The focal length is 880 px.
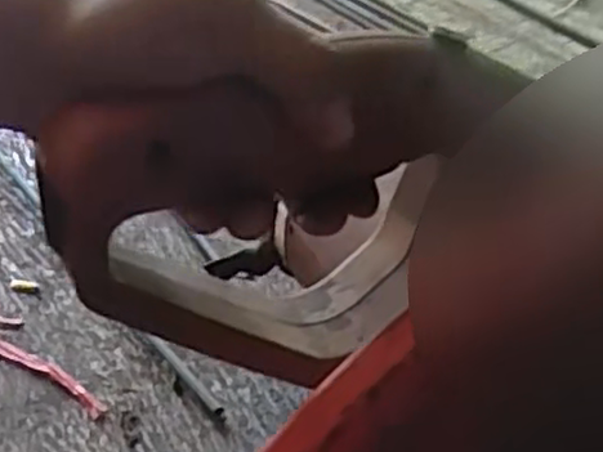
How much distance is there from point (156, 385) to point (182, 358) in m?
0.035

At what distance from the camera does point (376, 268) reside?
0.380 meters

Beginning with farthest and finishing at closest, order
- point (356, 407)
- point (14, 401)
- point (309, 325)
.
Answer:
point (14, 401) → point (309, 325) → point (356, 407)

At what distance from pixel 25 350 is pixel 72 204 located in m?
0.616

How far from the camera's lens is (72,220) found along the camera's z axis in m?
0.270

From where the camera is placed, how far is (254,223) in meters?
0.288

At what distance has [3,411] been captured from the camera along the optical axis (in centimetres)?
79.0

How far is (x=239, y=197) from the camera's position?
280 mm

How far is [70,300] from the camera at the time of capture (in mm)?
894

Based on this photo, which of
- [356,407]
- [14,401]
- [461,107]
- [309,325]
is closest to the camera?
[356,407]

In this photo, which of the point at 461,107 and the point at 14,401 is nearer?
the point at 461,107

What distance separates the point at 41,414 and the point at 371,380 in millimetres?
608

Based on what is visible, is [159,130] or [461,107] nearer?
[159,130]

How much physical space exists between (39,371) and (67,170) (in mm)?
605

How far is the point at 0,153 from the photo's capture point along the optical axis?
106.2 centimetres

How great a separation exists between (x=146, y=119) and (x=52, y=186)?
0.039m

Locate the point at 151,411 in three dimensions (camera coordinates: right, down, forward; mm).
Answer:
(-138, 171, 794)

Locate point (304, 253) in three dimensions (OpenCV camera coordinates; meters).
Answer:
(0.002, 0.015, 0.489)

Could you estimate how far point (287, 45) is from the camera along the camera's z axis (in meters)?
0.258

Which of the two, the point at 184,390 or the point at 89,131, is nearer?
the point at 89,131

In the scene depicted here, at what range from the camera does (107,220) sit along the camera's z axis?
27.0 centimetres

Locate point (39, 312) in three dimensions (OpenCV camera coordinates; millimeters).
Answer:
(-269, 88, 882)
